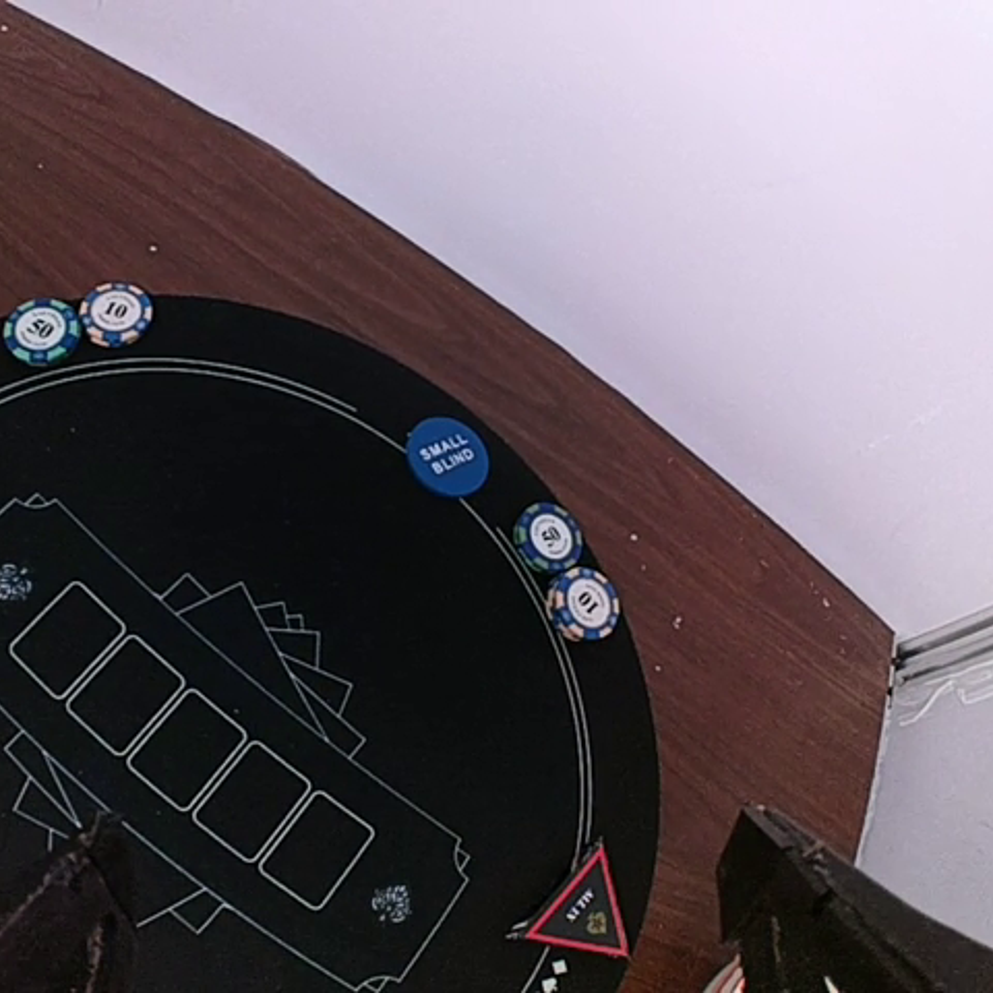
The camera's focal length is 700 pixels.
- How far must I translate sideways so my jaws align with the red triangle marker?
[1] left: 7.4 centimetres
[2] right: 7.4 centimetres
- [2]
- Find the depth of the blue disc at (443, 449).
[1] 38.8 centimetres
[2] 17.9 centimetres
- [1]
- In the gripper's frame of reference, is the red triangle marker up or down from the jaws' axis, and how much?
[1] up: 21.6 centimetres
[2] down: 21.6 centimetres
- [2]
- How far does the hand need to go straight ahead to be even with the red triangle marker?
[1] 6.4 centimetres
[2] 12.2 centimetres
- [2]
